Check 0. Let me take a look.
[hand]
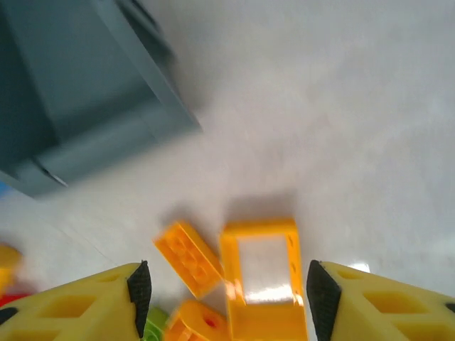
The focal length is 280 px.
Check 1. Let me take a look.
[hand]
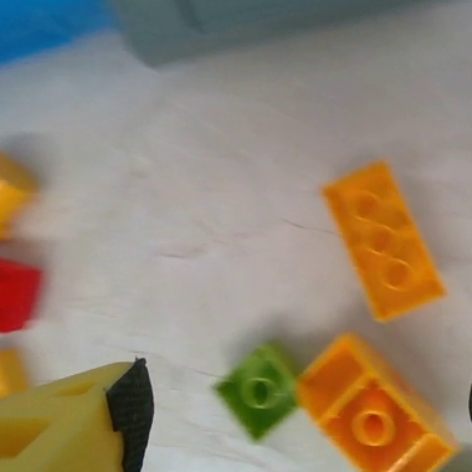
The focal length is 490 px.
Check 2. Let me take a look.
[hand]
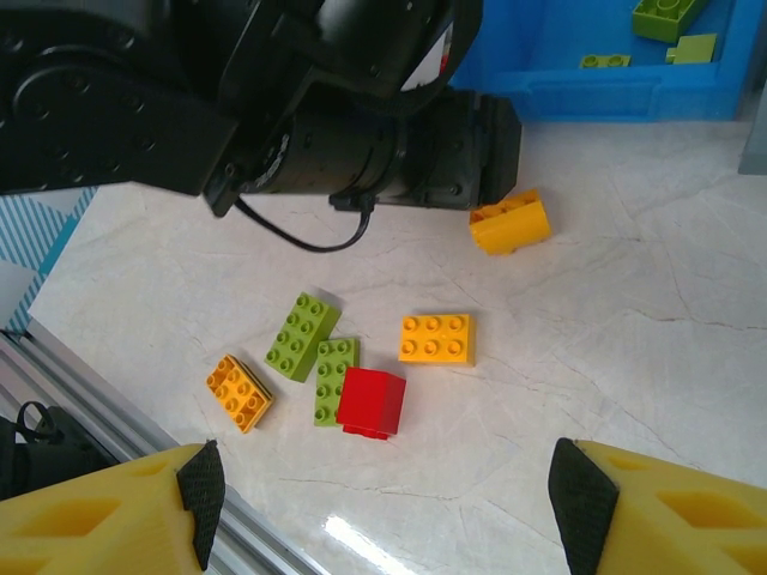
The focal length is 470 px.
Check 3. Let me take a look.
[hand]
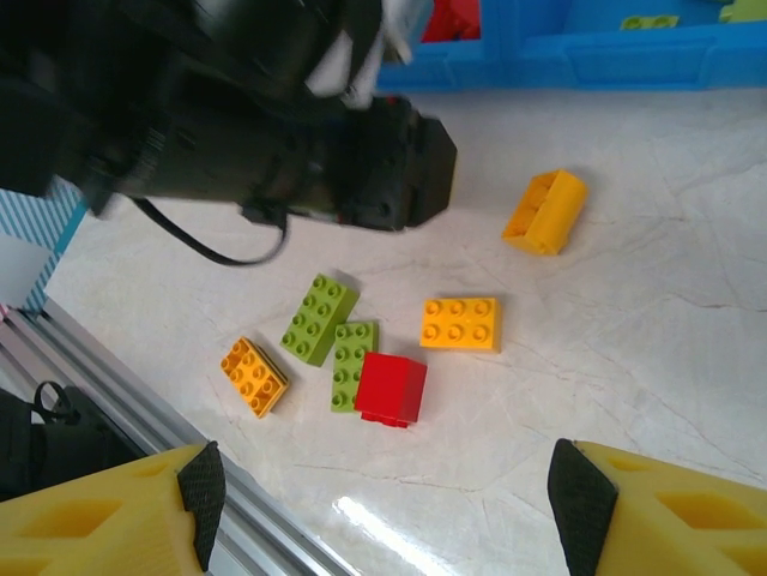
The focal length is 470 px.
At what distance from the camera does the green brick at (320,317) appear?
around 34.8 cm
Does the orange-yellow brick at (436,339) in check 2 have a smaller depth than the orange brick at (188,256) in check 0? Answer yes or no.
no
